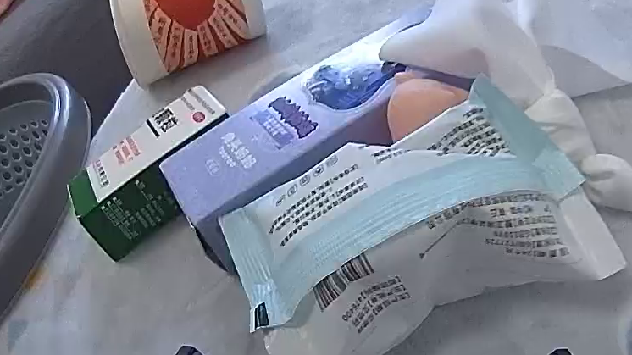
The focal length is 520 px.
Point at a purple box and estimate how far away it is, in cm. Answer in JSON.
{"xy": [282, 148], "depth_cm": 18.3}
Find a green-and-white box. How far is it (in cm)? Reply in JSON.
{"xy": [145, 174], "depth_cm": 19.8}
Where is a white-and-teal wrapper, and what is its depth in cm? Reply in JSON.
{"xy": [418, 235], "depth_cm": 13.5}
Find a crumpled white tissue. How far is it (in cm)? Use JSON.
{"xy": [509, 42], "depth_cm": 17.2}
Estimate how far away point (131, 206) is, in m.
0.20
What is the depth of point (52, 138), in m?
0.25
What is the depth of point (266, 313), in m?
0.15
